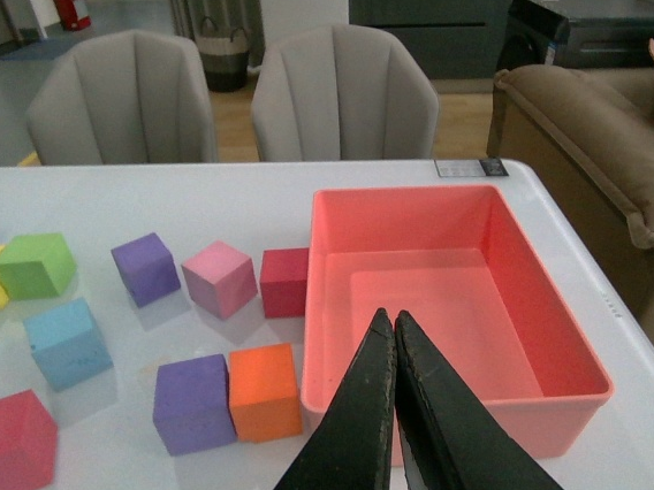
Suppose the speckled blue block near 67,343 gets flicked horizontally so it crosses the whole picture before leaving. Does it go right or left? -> Right
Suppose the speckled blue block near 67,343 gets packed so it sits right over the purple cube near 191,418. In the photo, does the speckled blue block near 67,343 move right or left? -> Right
